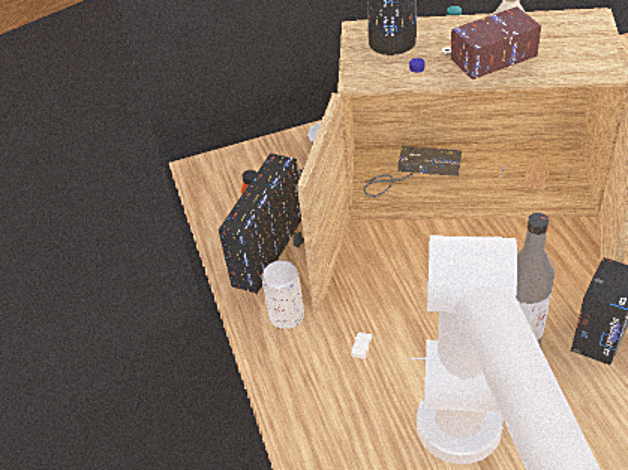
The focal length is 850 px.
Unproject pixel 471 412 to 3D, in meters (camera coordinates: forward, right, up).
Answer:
(1.282, 0.237, -0.268)

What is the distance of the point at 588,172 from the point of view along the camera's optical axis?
1.760 meters

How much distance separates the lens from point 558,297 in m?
1.559

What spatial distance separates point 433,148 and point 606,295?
1.886 ft

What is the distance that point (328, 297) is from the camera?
1603 mm

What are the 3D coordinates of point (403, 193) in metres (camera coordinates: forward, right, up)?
(1.769, 0.185, 0.084)

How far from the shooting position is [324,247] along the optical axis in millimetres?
1541

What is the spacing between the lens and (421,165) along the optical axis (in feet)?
5.876

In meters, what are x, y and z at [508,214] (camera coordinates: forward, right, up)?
(1.703, 0.385, 0.039)

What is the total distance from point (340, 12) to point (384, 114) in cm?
27.3

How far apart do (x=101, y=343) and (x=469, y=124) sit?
47.35 inches

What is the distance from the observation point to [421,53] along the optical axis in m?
1.574

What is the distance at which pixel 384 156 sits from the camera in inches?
73.05

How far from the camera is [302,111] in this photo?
2.067 meters

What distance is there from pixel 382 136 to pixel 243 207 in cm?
44.0

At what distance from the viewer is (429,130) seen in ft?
6.053
